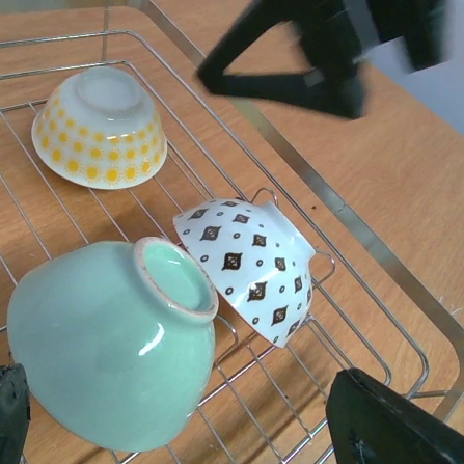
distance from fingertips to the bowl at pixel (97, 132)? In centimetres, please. Approximately 26.5 centimetres
